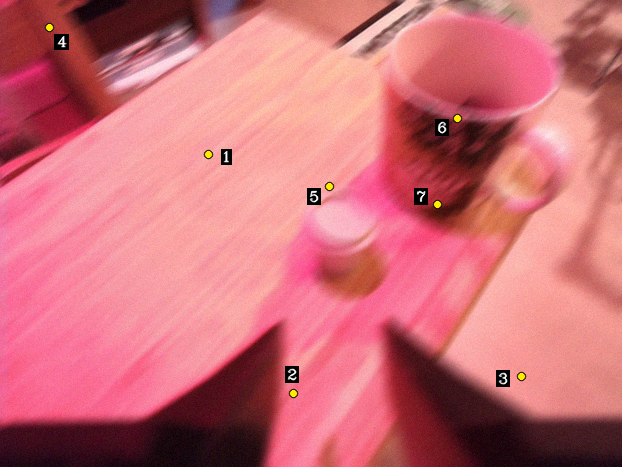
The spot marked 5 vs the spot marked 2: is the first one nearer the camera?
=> no
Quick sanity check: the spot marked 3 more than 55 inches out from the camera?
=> no
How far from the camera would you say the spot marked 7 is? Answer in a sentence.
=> The picture puts the spot marked 7 at a depth of 10.0 inches.
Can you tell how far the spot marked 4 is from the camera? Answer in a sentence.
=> From where the picture was taken, the spot marked 4 is about 15.7 inches away.
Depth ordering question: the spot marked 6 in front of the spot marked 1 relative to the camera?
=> yes
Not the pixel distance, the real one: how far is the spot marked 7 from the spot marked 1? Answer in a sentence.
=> The spot marked 1 lies at a distance from the spot marked 7 of about 5.9 inches.
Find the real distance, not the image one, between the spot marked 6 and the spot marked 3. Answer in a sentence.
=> distance from the spot marked 6 to the spot marked 3 is roughly 35.2 inches
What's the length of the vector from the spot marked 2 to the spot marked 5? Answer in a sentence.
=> The spot marked 5 lies at a distance from the spot marked 2 of about 5.0 inches.
